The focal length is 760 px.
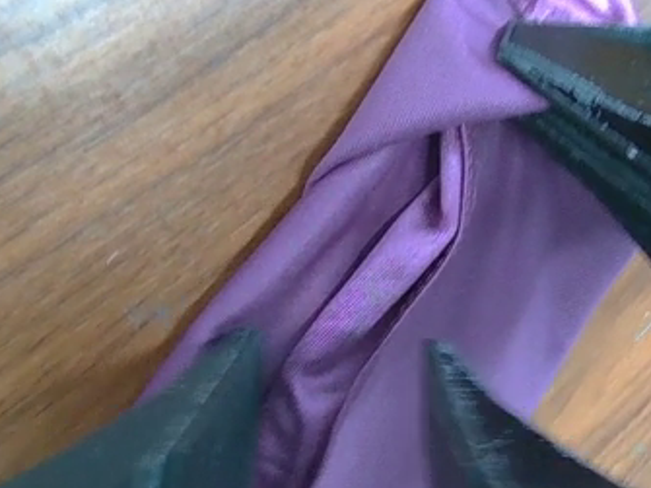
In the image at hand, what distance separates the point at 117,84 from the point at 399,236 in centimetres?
6.3

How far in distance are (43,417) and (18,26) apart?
0.068 meters

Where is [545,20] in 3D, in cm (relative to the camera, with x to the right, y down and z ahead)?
(4.5, -4.6, 15.2)

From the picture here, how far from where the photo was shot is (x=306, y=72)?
151 millimetres

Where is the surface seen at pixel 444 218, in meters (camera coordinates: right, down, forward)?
(0.025, -0.005, 0.160)

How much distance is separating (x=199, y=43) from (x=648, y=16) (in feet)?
0.425

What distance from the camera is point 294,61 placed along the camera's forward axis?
14.9 centimetres

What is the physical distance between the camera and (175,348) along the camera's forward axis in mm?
149

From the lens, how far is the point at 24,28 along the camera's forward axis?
0.123 m

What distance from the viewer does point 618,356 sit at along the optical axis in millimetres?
227

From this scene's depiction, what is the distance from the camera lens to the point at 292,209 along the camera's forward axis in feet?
0.510

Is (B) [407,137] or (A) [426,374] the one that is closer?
(A) [426,374]

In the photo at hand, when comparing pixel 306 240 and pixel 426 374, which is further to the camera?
pixel 306 240

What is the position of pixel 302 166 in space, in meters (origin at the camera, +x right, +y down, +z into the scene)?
(-0.005, -0.016, 0.155)

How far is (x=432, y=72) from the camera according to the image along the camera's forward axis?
151 mm

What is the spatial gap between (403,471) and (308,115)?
0.277 feet

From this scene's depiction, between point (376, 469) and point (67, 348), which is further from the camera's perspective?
point (376, 469)

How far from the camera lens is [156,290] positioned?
5.71 inches

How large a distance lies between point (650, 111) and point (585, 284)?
7.4 centimetres

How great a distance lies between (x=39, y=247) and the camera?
13.2 centimetres
